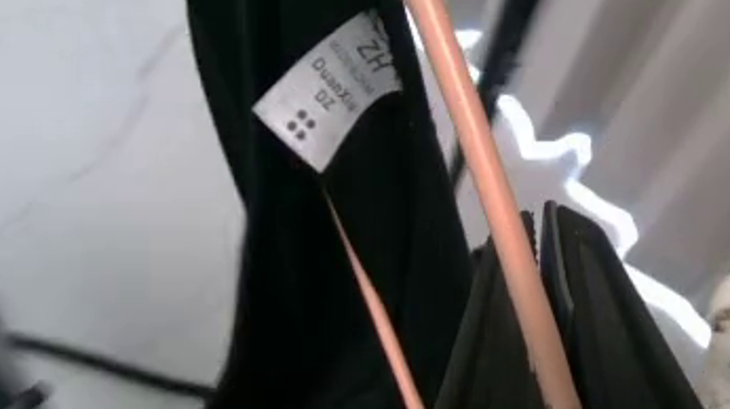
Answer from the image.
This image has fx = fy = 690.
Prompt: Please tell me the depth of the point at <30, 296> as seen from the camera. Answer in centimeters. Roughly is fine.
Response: It's roughly 124cm from the lens.

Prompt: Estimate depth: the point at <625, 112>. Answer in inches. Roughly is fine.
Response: The point at <625, 112> sits about 52in away.

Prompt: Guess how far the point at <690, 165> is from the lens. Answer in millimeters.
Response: The point at <690, 165> sits about 1228mm away.

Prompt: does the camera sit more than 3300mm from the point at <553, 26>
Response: No.

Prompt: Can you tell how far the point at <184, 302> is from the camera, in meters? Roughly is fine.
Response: Roughly 1.27m.

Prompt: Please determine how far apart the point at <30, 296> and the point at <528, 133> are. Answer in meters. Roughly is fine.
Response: Somewhere around 1.05m.

